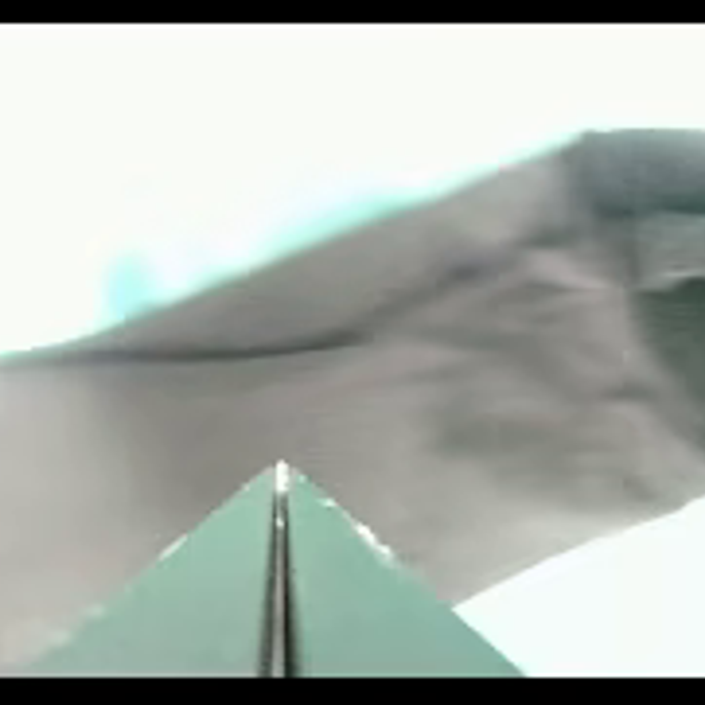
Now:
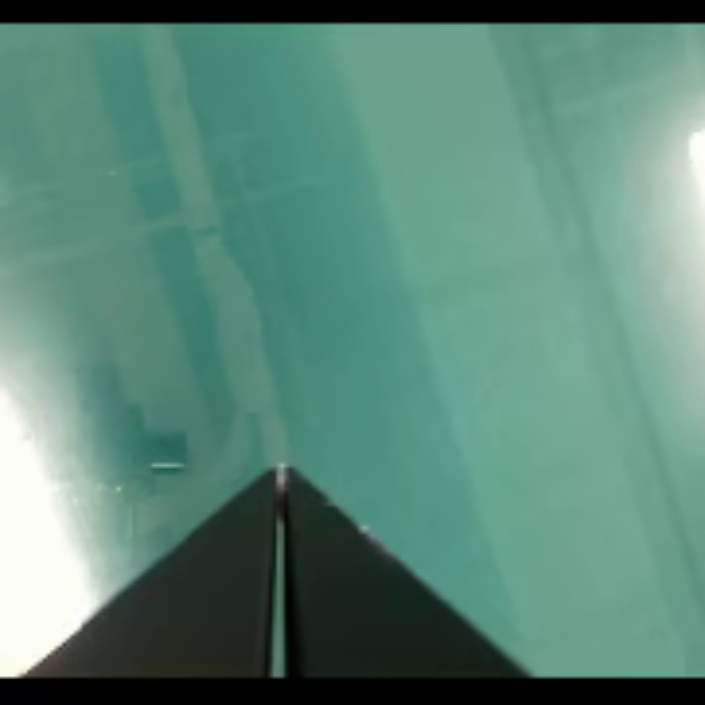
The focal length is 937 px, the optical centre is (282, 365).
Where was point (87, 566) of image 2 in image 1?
out of view
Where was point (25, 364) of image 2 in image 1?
out of view
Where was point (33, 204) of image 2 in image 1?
out of view
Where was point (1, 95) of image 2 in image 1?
out of view
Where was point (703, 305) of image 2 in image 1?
out of view
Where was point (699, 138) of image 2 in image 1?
out of view
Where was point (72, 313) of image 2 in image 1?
out of view
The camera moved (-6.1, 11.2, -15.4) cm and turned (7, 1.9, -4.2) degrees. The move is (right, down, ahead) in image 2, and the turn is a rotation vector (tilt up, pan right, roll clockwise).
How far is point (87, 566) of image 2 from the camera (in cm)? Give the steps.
Same point in image 1: out of view, so can't triangulate
Depth by eye ≈ 47.4 cm
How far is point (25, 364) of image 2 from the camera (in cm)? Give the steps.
Same point in image 1: out of view, so can't triangulate
Depth by eye ≈ 47.4 cm
